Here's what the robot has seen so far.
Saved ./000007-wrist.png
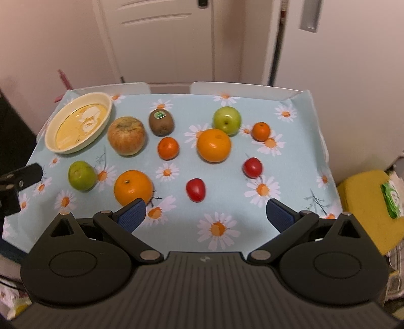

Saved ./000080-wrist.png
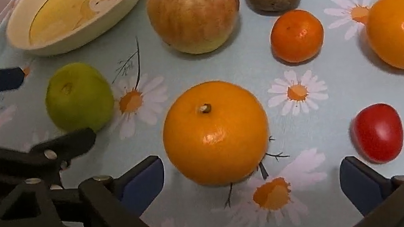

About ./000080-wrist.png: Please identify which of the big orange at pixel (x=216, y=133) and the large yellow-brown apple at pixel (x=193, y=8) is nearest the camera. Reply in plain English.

I'd say the big orange.

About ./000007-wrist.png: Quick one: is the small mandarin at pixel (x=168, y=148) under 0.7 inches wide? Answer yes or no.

No

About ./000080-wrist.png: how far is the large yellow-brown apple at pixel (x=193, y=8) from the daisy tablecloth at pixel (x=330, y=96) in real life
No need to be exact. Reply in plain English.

Roughly 4 inches.

